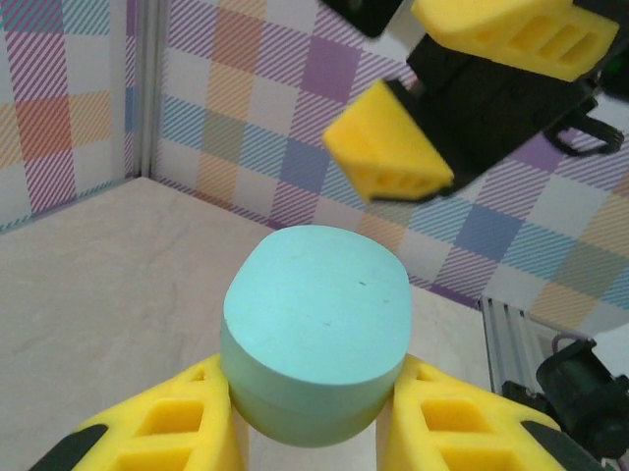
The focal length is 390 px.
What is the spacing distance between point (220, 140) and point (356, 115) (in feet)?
2.15

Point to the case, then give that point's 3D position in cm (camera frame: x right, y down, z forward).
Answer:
(314, 325), at (0.1, 1.6, 7.1)

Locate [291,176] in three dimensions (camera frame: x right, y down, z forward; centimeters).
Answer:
(-3.4, -11.8, 74.8)

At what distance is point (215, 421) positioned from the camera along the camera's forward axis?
6.1cm

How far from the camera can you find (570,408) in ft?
1.22

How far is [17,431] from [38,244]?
0.952 ft

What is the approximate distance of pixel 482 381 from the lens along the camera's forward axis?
1.740 feet

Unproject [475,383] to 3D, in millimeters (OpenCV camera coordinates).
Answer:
(228, 201, 525)

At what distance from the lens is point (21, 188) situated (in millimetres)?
577

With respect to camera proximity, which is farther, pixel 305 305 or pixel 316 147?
pixel 316 147

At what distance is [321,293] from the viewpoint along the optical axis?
0.08 metres

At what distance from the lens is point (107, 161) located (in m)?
0.73

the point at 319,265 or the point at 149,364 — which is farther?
the point at 149,364

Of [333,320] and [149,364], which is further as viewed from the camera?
[149,364]

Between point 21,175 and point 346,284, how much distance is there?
66.4 centimetres

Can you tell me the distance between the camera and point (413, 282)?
758mm

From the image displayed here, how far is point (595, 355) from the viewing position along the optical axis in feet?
1.25

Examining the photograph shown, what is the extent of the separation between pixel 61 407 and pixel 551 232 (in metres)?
0.72
